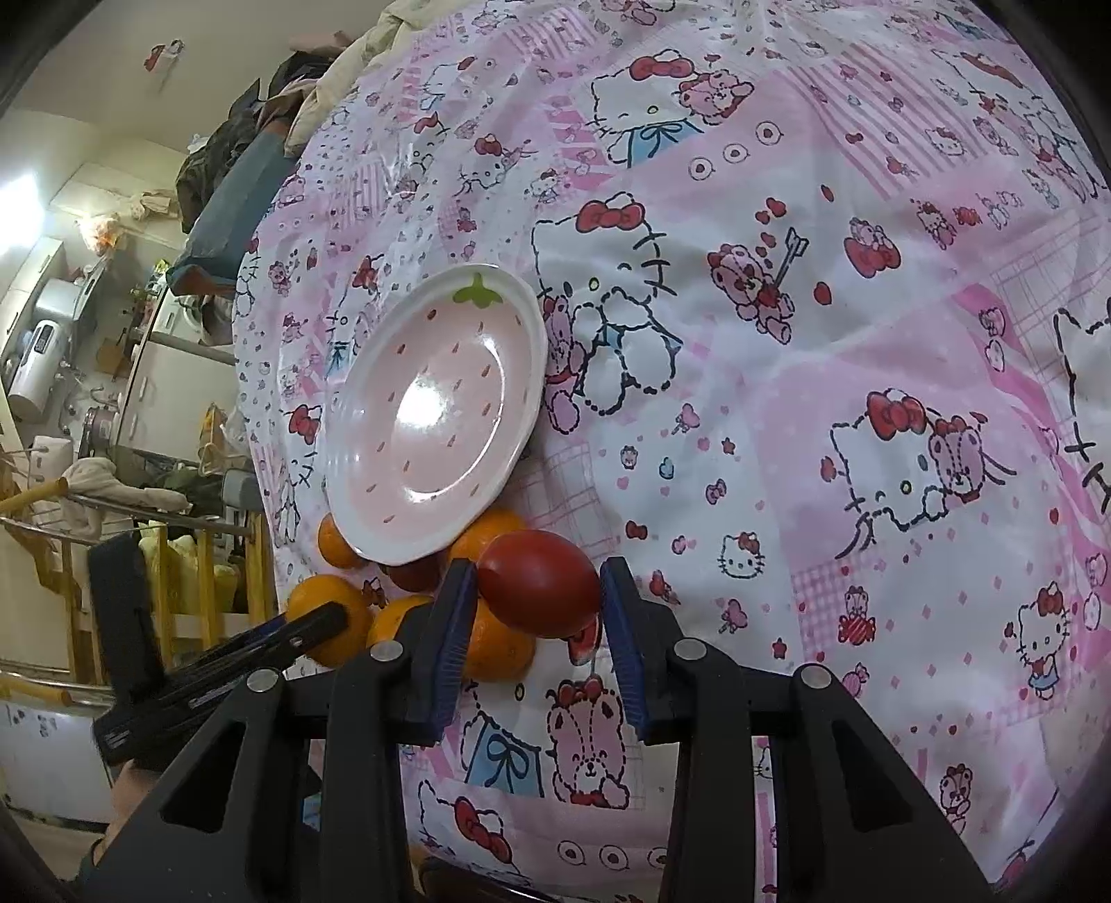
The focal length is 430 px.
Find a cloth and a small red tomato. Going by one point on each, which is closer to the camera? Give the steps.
Cloth: at (827, 390), depth ≈ 13.9 cm
Small red tomato: at (538, 581), depth ≈ 11.7 cm
Compare the depths: 11.7 < 13.9
Answer: small red tomato
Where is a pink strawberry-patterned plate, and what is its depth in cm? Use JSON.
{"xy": [437, 406], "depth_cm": 28.1}
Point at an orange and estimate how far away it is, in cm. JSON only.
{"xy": [310, 594], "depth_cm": 23.1}
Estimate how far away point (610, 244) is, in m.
0.201
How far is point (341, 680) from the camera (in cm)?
6.4
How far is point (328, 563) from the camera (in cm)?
30.8
